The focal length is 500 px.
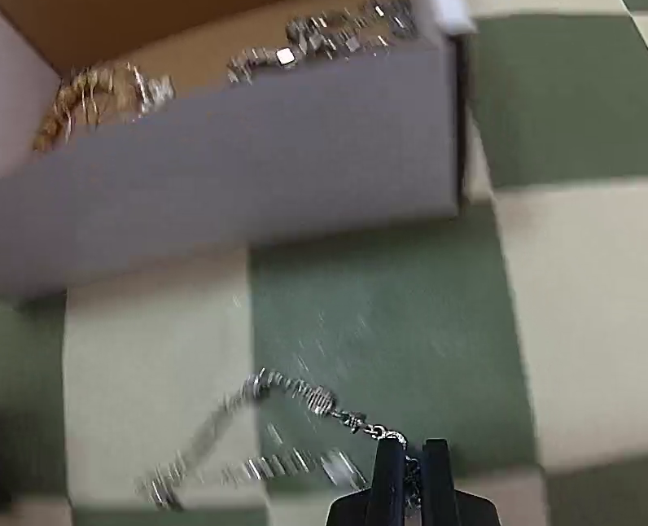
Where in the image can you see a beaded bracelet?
(91, 96)

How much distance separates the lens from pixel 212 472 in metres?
0.132

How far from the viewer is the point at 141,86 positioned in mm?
193

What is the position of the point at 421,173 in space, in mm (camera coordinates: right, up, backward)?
(23, 22, -121)

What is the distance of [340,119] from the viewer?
100 millimetres

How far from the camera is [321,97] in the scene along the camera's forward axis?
3.68 inches

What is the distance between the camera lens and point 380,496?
89 mm

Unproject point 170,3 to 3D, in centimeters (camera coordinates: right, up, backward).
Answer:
(-6.9, 11.1, -18.7)

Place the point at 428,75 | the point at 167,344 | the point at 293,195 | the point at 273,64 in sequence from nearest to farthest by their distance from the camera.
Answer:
the point at 428,75, the point at 293,195, the point at 167,344, the point at 273,64

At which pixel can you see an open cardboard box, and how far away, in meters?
(221, 173), 0.115 meters

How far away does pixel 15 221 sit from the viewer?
12.0 cm

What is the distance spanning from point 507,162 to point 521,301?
0.145 ft

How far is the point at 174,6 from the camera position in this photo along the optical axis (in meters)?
0.188

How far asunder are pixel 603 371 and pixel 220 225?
11.2 cm

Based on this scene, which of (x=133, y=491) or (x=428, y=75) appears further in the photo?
(x=133, y=491)

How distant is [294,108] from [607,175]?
0.323ft

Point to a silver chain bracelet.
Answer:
(262, 418)

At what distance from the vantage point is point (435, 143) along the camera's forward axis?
4.30 inches

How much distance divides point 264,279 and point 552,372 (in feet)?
0.281
